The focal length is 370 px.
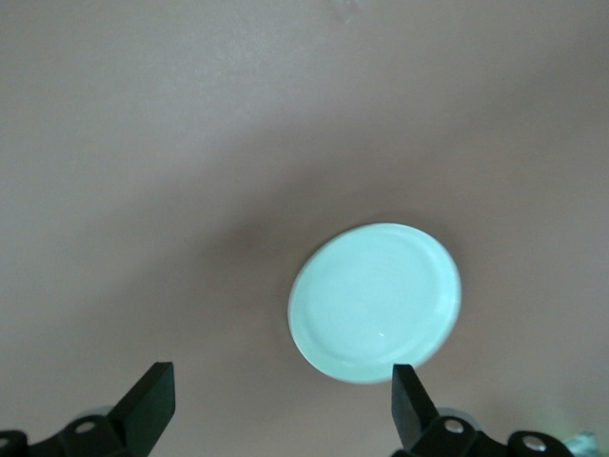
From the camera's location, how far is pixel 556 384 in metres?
0.502

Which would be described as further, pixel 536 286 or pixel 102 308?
pixel 536 286

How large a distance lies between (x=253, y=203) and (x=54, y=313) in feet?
0.727

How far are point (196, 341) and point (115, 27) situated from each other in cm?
29.8

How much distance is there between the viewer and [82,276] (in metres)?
0.348

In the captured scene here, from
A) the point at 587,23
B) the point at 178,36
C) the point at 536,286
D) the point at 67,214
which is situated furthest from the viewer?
the point at 536,286

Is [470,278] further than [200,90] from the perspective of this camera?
Yes

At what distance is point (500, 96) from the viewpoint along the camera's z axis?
0.359 metres

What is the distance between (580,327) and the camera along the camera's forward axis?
47.3 centimetres

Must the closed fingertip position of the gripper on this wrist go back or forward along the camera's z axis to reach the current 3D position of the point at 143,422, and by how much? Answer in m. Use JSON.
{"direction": "back", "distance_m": 0.042}

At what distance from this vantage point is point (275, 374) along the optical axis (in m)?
0.422

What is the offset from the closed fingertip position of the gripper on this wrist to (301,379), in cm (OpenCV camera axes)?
(0.3, 11.0, 26.7)

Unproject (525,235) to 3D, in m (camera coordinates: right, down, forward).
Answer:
(0.248, 0.003, 0.417)

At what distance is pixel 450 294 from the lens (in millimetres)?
412

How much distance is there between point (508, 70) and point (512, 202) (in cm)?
13.5

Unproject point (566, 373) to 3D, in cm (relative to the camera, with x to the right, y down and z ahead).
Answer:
(35.3, 19.2, 49.8)

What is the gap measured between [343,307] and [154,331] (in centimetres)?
20.1

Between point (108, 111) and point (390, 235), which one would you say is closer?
point (108, 111)

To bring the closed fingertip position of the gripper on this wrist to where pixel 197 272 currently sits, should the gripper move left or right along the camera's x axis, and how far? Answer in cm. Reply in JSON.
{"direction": "left", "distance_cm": 9.9}

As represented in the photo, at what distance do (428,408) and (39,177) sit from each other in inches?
13.73

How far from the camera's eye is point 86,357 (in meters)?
0.376

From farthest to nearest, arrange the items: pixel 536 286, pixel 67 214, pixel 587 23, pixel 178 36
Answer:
pixel 536 286, pixel 587 23, pixel 67 214, pixel 178 36

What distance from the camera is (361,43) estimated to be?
321 millimetres

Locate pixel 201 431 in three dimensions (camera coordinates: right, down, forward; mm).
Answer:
(-125, 235, 432)

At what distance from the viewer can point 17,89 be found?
290mm

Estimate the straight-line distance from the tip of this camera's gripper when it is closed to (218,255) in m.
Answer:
0.218

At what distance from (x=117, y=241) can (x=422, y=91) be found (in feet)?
1.042
